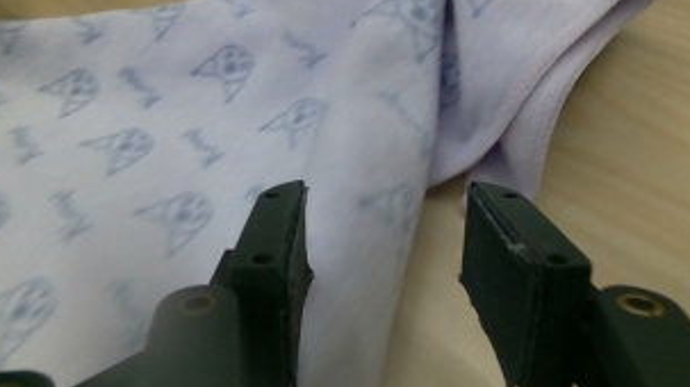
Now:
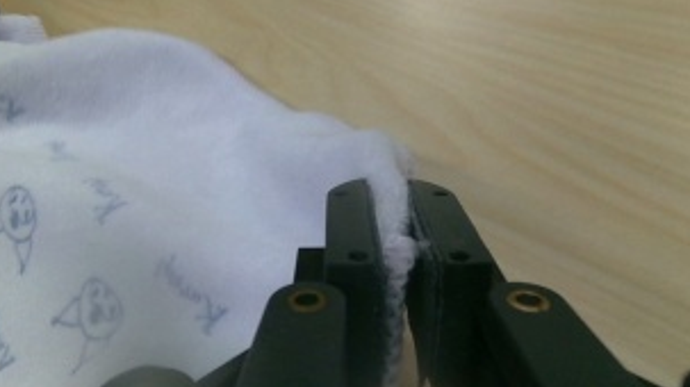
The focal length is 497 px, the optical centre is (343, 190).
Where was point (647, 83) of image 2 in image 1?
out of view
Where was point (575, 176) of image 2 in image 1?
out of view
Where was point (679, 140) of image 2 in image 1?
out of view
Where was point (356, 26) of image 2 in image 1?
out of view
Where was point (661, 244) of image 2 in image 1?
out of view
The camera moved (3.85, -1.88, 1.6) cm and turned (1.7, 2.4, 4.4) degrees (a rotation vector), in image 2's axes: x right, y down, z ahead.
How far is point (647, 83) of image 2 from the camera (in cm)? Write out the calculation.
Same point in image 1: out of view, so can't triangulate
Depth by eye ≈ 18.3 cm
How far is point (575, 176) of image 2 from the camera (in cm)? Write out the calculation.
Same point in image 1: out of view, so can't triangulate
Depth by eye ≈ 16.6 cm
